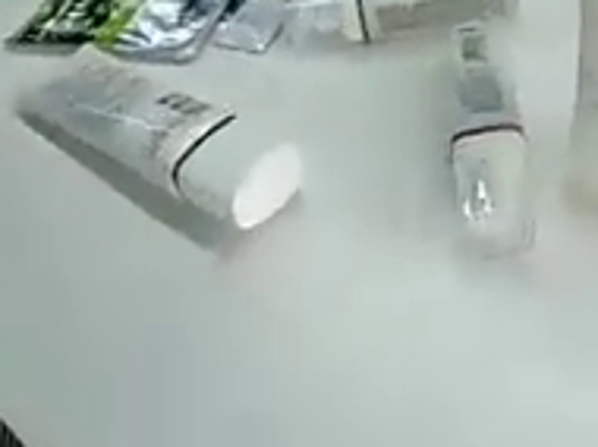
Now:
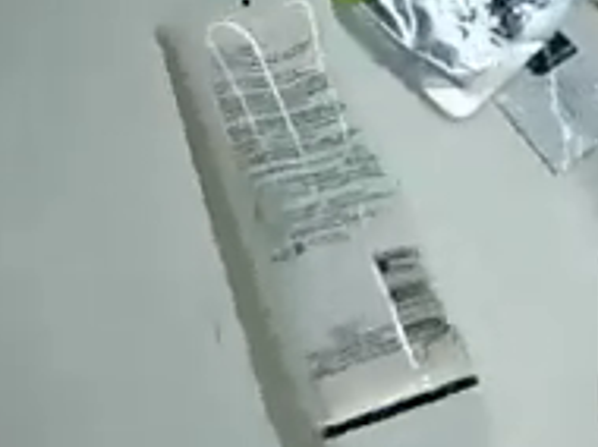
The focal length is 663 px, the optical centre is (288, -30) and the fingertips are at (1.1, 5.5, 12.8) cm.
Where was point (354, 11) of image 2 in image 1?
[113, 49]
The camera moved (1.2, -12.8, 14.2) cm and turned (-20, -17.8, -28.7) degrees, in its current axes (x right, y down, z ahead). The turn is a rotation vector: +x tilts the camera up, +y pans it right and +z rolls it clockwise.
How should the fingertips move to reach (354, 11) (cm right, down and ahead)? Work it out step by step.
In image 1: (113, 49)
Lens distortion: small
Without the rotation = (113, 49) rotated by (20, 17.8, 28.7) degrees = (356, -220)
Shift in y = -220 - 11 = -231 px
Pixels from centre = -220 - (-30) = -190 px
Depth = (focal length * move down - pixels from centre * move ahead) / shift = (663 * (-12.8) - (-190) * 14.2) / (-231) = (-8486.4 - (-2698)) / (-231) = -5788.4 / (-231) = 25.1 cm
Right of the camera = (x - centre x) * depth / focal length = (354 - 288) * 25.1 / 663 = 2.5 cm
Down from the camera = (y - centre y) * depth / focal length = (11 - (-30)) * 25.1 / 663 = 1.6 cm
From the fingertips = (right, down, depth) - fingertips = (2.5, 1.6, 25.1) - (1.1, 5.5, 12.8) = (1.4, -3.9, 12.3) cm
Between the fingers? no
